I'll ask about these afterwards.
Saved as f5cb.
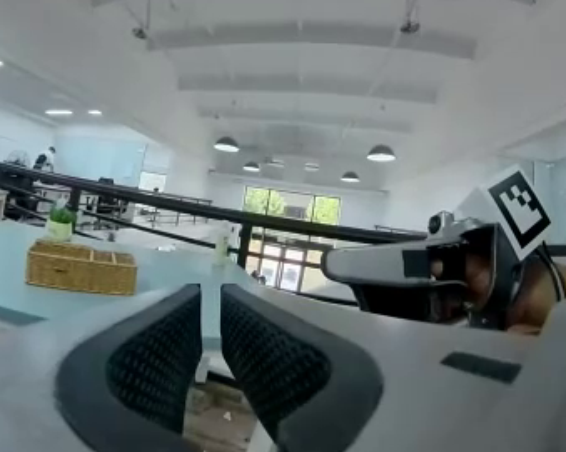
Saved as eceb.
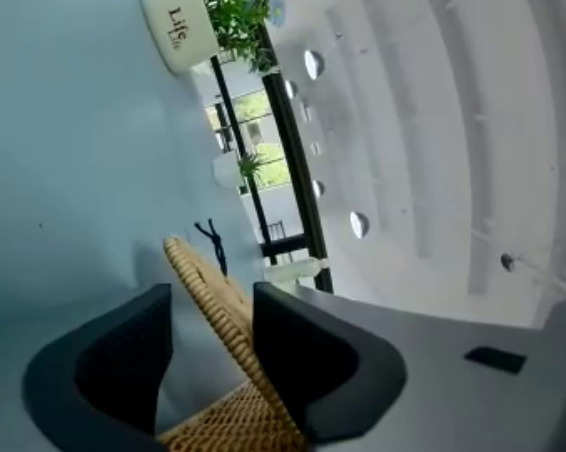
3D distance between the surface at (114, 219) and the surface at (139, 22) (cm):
24
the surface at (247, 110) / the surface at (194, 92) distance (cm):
585
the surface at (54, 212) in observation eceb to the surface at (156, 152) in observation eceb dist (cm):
13
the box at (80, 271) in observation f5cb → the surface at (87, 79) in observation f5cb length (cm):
355
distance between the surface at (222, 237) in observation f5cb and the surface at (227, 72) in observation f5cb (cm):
443
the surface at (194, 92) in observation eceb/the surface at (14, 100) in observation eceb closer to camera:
surface at (14, 100) in observation eceb
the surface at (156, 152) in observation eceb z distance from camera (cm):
20
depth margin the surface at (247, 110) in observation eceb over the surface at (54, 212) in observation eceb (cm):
557
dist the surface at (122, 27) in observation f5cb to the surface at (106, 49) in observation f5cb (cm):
49
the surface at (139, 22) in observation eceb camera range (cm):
19
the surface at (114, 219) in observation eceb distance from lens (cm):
12
